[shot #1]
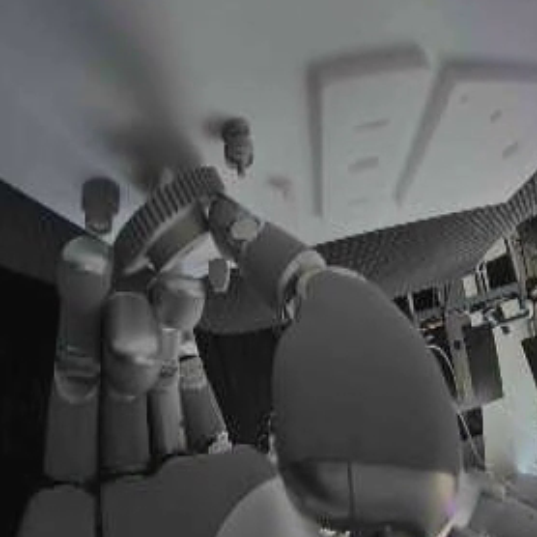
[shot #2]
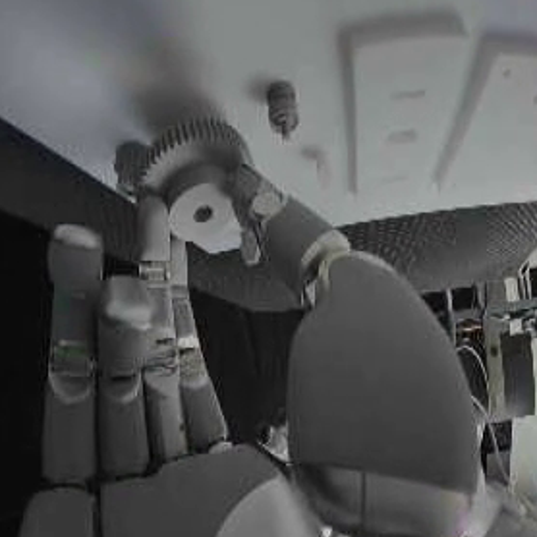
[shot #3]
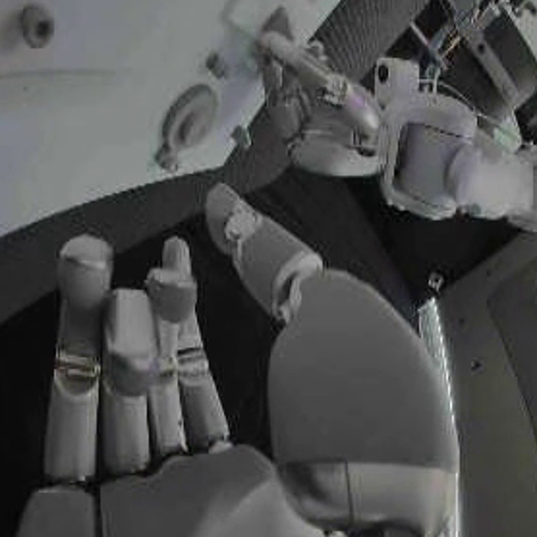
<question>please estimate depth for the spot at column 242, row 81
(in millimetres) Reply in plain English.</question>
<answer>The camera is 260 mm from the spot at column 242, row 81.</answer>
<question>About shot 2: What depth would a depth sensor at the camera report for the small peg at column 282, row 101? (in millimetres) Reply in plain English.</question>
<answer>108 mm, roughly.</answer>
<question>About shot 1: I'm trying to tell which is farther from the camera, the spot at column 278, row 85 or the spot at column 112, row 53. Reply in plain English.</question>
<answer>The spot at column 278, row 85 is the farther one.</answer>
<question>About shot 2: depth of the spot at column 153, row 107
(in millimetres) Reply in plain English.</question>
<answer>111 mm from the camera.</answer>
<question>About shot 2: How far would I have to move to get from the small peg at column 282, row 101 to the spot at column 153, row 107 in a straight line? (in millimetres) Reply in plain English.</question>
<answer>My estimate is 62 mm.</answer>
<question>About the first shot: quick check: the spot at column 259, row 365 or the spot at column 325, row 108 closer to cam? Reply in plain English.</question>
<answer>The spot at column 325, row 108.</answer>
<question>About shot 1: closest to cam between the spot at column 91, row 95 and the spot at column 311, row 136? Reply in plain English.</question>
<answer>the spot at column 91, row 95</answer>
